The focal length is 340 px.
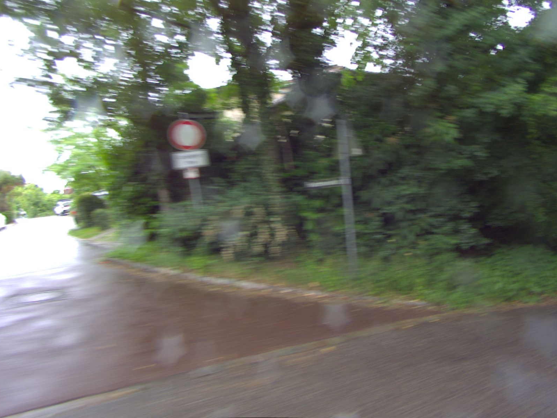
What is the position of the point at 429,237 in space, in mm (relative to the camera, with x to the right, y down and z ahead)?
(2854, 519, 6617)

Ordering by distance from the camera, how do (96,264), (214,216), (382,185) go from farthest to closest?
(96,264), (382,185), (214,216)

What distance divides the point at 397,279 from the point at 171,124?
501 cm

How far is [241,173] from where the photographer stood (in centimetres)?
741

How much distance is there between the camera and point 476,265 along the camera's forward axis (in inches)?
267

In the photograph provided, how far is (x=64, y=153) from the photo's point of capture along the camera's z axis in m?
14.5

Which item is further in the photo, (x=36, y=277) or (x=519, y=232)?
(x=519, y=232)

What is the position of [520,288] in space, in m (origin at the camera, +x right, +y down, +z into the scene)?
(4.43, 1.40, 6.45)

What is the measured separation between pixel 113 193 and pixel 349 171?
20.2ft

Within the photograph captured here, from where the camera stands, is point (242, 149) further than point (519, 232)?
No

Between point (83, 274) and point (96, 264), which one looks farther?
point (96, 264)

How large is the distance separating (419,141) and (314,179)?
2095 mm

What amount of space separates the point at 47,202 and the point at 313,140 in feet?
194

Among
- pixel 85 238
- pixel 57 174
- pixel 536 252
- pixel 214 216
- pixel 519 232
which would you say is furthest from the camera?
pixel 57 174

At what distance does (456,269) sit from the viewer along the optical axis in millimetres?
6079

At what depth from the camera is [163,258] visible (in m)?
6.83

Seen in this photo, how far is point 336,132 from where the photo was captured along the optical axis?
5991 mm

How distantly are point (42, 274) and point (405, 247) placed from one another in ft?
23.4

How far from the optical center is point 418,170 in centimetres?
676

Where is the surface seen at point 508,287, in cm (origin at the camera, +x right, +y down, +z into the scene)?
(411, 136, 631)

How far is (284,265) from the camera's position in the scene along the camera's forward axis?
6.49 meters

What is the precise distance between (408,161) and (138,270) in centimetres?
571

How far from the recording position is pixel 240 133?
24.2 ft
